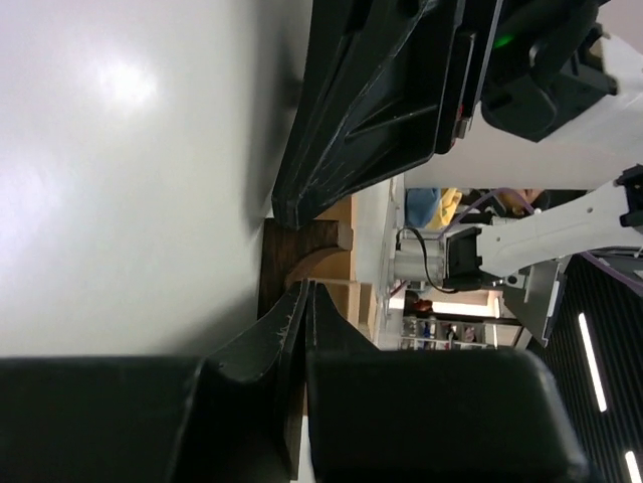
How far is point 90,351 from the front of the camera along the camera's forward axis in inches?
2.67

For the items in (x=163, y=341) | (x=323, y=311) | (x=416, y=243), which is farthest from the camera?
(x=416, y=243)

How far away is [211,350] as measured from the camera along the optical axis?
0.108 meters

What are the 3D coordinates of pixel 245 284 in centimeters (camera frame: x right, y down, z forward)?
(-2.5, 1.4, 12.6)

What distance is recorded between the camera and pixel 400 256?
61.1cm

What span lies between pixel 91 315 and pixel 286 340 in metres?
0.040

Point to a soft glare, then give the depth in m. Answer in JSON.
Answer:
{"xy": [127, 81], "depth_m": 0.072}

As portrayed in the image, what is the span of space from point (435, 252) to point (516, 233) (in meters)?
0.126

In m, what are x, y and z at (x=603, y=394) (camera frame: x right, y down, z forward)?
(1.831, 1.006, 2.565)

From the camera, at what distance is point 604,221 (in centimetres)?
42.0

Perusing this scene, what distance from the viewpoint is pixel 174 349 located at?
0.091m

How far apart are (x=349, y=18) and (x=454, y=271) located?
499mm

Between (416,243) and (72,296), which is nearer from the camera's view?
(72,296)

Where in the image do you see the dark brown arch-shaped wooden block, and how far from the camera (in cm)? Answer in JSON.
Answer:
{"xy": [290, 253], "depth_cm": 13.8}

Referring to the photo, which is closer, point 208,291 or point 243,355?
point 243,355

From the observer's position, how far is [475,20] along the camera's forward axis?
0.146m

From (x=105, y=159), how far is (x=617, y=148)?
1.134 feet

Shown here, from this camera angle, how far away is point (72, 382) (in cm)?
3.3

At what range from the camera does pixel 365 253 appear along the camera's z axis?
39.8 cm
